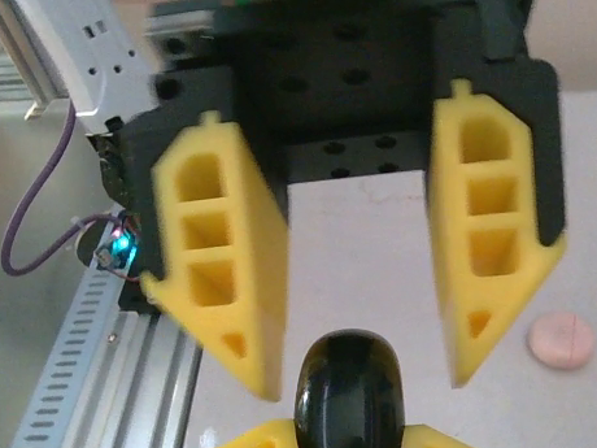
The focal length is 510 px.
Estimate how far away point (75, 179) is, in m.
0.60
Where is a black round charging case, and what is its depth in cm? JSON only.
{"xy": [349, 401], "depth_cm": 8.4}
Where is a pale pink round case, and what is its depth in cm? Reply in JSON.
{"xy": [560, 340], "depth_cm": 40.0}
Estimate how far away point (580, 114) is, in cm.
63.4
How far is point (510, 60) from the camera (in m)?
0.11
